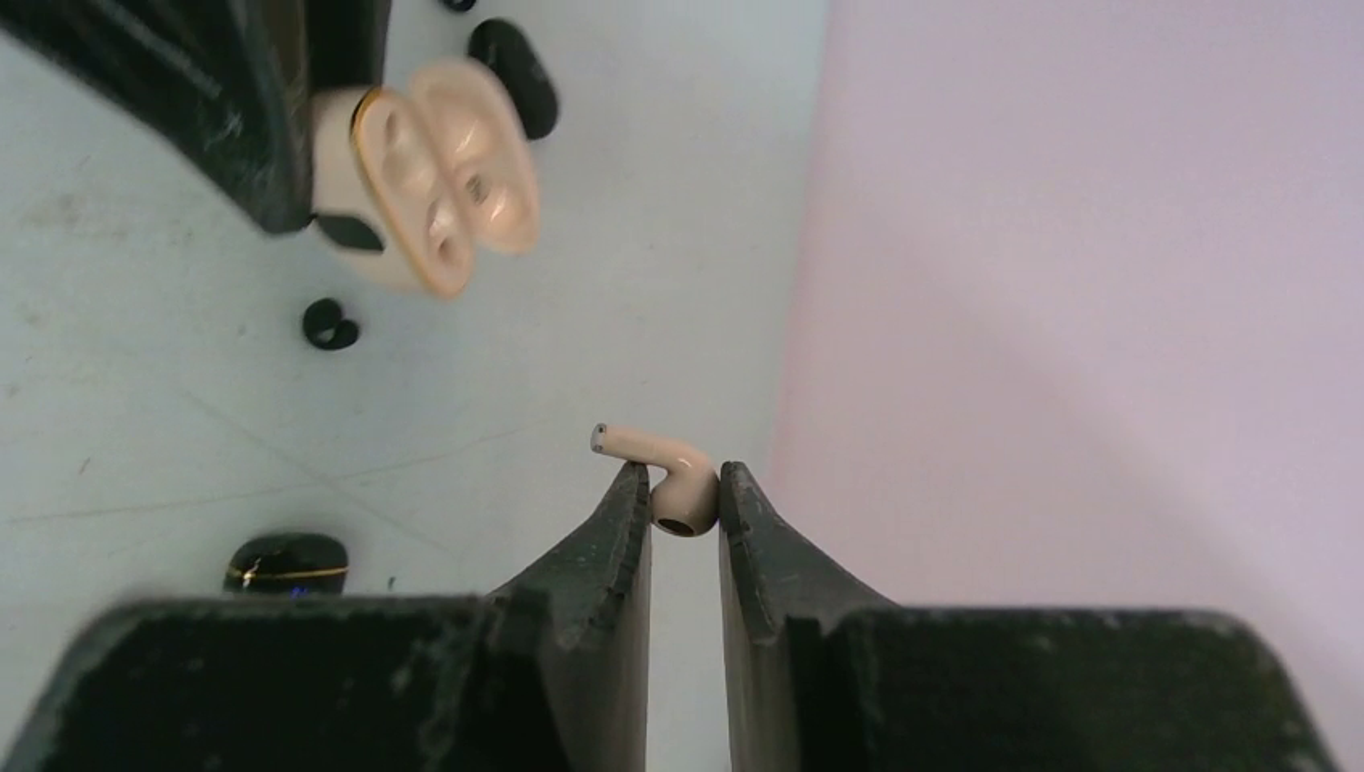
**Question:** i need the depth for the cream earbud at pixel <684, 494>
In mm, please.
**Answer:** 144

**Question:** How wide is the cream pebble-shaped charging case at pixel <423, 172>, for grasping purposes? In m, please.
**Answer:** 0.051

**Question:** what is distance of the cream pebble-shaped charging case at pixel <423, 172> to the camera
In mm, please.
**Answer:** 159

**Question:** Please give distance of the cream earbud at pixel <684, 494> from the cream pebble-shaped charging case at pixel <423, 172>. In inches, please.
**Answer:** 3.7

